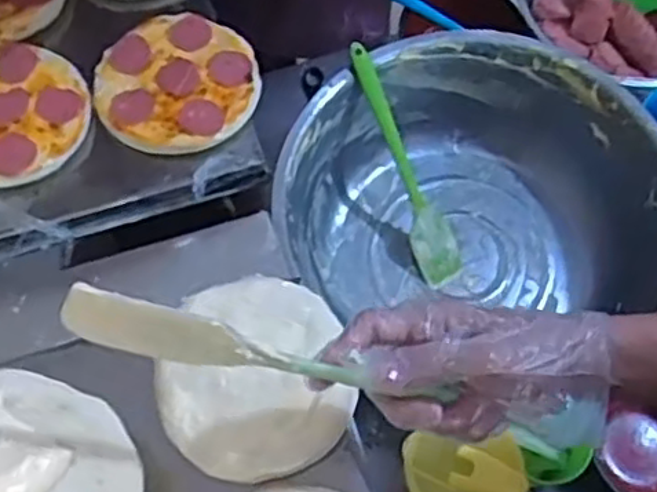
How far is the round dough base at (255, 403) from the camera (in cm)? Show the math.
Endpoints: (255, 275), (255, 484)
Actual size ≈ 14.8 cm
Size in the image = 484 - 275 = 209 px
Focal length ≈ 810 px
Distance from the camera = focal length × actual size / size in the image = 810 × 14.8 / 209 = 57.4 cm
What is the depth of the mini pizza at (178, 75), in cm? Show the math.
Endpoints: (92, 83), (262, 83)
Actual size ≈ 16.0 cm
Size in the image = 262 - 92 = 170 px
Distance from the camera = focal length × actual size / size in the image = 810 × 16.0 / 170 = 76.2 cm
